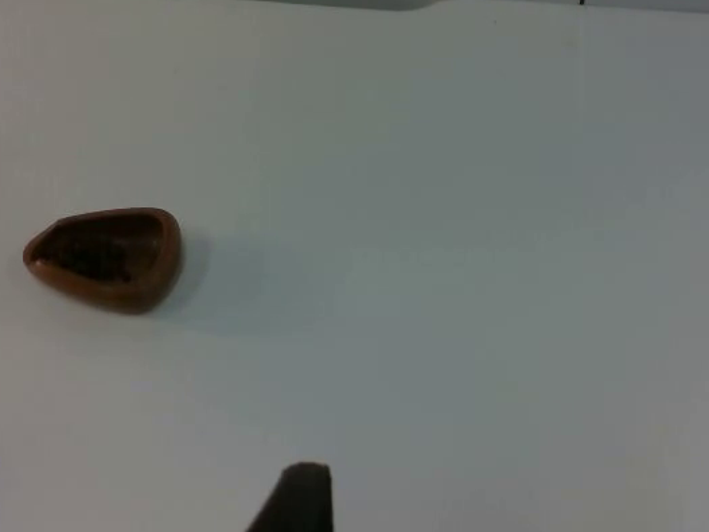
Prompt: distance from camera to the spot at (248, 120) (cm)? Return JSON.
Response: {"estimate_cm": 62.8}

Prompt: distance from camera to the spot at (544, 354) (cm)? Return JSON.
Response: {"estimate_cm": 47.1}

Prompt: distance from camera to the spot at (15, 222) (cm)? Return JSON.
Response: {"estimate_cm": 55.4}

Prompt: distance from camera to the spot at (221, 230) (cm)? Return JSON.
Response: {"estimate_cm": 54.7}

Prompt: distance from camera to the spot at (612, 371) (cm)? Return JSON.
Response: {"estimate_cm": 46.3}

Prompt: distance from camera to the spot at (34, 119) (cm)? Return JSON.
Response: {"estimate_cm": 63.0}

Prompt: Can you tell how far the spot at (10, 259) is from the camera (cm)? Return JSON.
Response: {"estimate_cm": 53.1}

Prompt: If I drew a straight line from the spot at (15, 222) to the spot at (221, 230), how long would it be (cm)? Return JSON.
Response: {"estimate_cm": 13.7}

